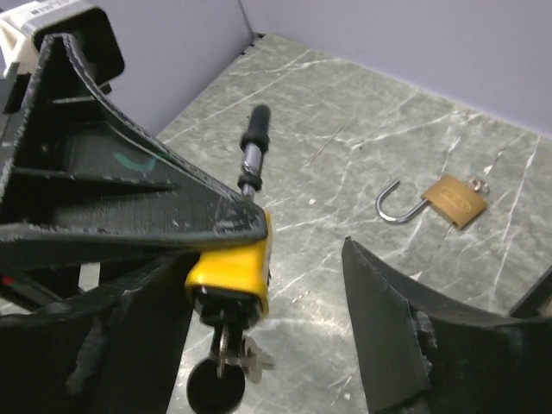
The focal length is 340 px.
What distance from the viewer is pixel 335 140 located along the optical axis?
551 millimetres

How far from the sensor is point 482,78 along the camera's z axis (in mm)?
485

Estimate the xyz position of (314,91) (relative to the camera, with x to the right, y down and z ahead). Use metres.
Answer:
(0.058, -0.204, 0.609)

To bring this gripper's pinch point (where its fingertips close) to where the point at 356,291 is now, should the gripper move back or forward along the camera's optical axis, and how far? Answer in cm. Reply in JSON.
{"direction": "back", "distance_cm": 2.8}

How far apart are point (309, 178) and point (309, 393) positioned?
0.968ft

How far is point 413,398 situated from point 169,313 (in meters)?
0.08

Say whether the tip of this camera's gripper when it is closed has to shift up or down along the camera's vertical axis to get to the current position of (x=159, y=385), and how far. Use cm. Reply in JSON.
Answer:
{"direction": "down", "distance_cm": 3.6}

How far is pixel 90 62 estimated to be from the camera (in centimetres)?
18.9

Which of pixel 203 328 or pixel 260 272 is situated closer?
pixel 260 272

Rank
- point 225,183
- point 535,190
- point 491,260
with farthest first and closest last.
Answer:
point 225,183
point 535,190
point 491,260

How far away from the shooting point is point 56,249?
0.317ft

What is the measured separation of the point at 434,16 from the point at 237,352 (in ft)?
1.68

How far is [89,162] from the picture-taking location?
123 mm

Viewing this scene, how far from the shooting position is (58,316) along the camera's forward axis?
0.07 meters

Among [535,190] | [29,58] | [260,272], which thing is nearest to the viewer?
[260,272]

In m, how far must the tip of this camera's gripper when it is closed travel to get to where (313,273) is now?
0.32

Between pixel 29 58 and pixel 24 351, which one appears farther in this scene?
pixel 29 58

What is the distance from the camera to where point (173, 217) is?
114 mm

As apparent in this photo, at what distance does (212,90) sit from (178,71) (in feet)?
0.23

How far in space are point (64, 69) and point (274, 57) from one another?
0.59 metres

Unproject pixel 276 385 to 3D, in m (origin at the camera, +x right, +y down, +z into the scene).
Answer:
(-0.007, 0.216, 0.404)

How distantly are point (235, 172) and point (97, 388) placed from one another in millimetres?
502

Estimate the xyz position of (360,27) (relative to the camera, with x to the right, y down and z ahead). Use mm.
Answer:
(128, -294, 556)

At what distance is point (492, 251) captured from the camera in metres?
0.42

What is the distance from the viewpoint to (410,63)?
1.795 feet

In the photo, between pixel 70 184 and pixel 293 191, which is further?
pixel 293 191

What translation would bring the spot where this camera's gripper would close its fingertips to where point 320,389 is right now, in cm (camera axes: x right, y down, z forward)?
(5.0, 19.7, 24.4)
